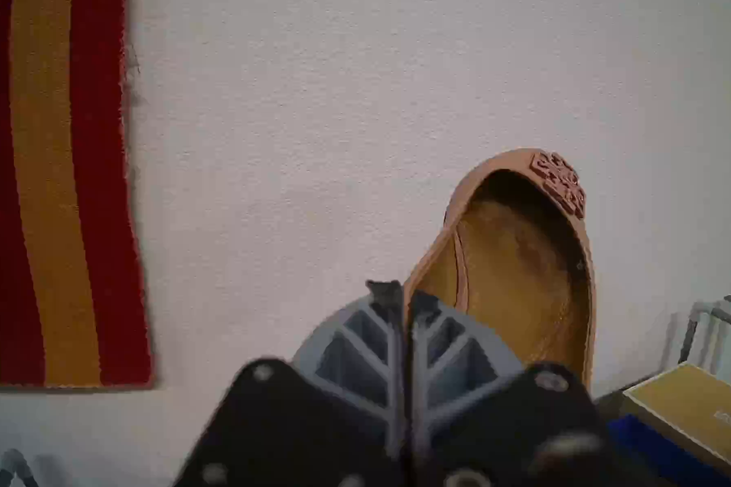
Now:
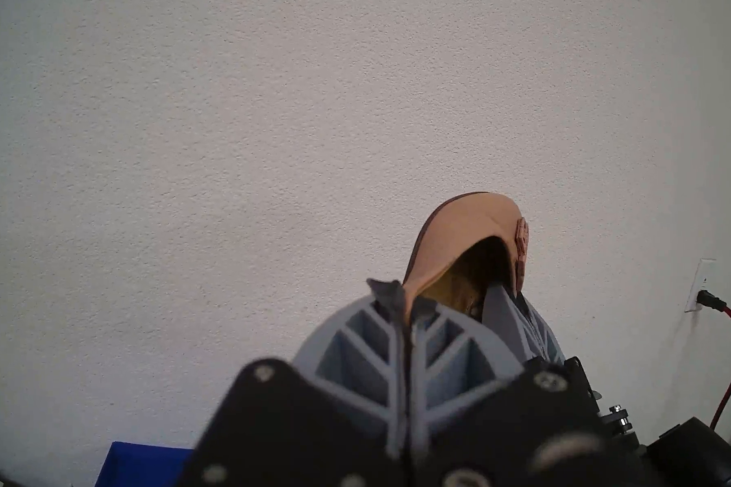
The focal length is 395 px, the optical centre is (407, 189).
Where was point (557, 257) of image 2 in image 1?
[701, 172]
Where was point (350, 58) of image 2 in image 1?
[530, 3]
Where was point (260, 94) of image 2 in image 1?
[461, 48]
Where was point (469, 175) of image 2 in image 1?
[632, 102]
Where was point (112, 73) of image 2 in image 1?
[327, 45]
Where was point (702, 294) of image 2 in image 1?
out of view
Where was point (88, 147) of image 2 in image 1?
[313, 124]
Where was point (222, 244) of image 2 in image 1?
[441, 199]
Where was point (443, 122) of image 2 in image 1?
[609, 54]
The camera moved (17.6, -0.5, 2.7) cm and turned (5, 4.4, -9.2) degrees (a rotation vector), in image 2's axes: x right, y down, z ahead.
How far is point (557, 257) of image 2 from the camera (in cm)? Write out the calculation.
In image 1: (701, 172)
Lens distortion: too large to triangulate
Depth by eye ≈ 54.9 cm
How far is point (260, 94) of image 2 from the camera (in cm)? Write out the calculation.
In image 1: (461, 48)
Lens distortion: small
Corrected for the turn = (461, 48) rotated by (-5, -4.4, 9.2) degrees = (448, 94)
Disparity in x = 448 − 260 = 188 px
Pixels from centre = 448 − 407 = 41 px
Depth = (focal length × move right − pixels from centre × move ahead) ÷ disparity = (395 × 17.6 − 41 × 2.7) ÷ 188 = (6952 − 110.7) ÷ 188 = 6841.3 ÷ 188 = 36.4 cm
